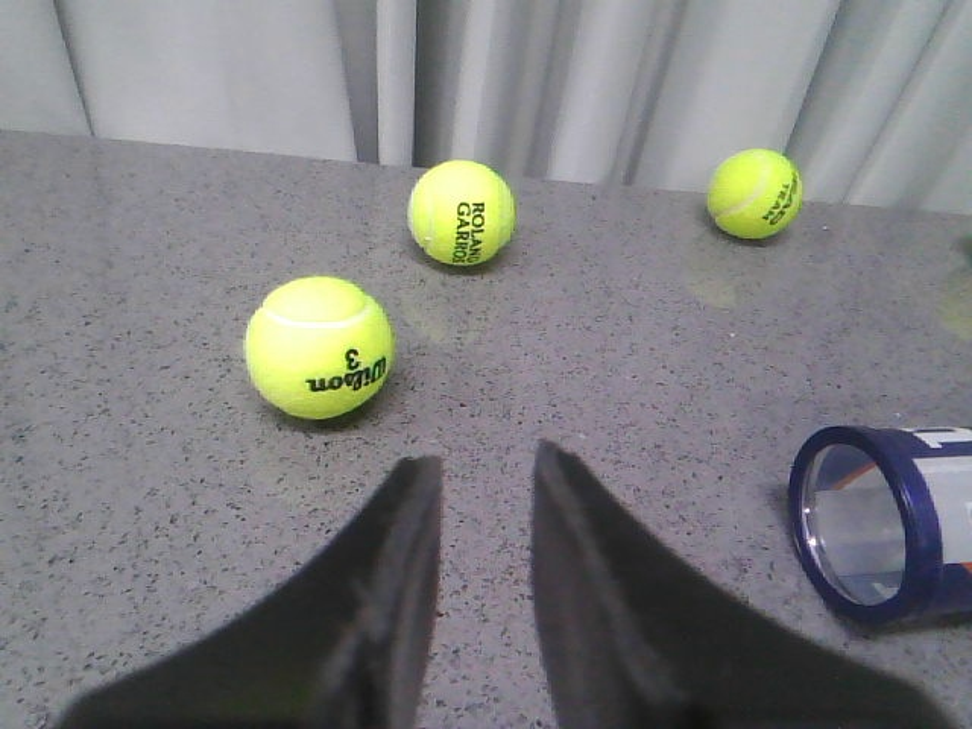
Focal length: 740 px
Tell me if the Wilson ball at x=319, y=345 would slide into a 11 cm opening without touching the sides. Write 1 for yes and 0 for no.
1
